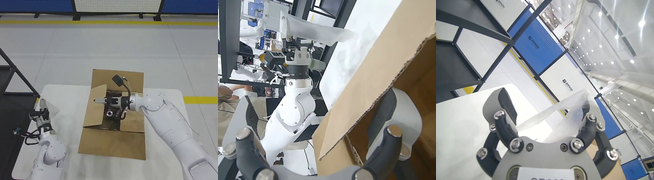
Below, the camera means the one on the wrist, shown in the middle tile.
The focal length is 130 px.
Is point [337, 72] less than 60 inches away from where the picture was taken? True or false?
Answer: true
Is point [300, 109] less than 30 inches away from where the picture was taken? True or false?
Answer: true
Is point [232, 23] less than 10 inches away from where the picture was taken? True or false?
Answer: false
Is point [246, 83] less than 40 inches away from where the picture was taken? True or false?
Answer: true
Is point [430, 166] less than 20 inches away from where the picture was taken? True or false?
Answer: true
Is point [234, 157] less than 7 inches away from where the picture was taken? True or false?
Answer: true
